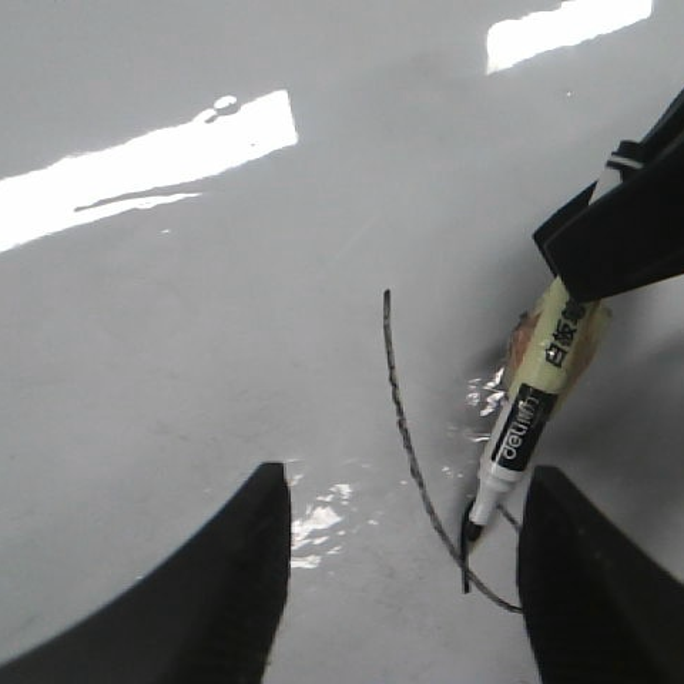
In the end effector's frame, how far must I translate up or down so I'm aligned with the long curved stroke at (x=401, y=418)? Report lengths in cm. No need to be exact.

Down 5 cm

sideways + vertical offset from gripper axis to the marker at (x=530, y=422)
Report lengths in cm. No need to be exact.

Right 4 cm, down 4 cm

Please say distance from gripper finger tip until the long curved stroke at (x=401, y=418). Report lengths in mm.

126 mm

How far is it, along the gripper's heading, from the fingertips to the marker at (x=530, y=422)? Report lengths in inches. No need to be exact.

4 in

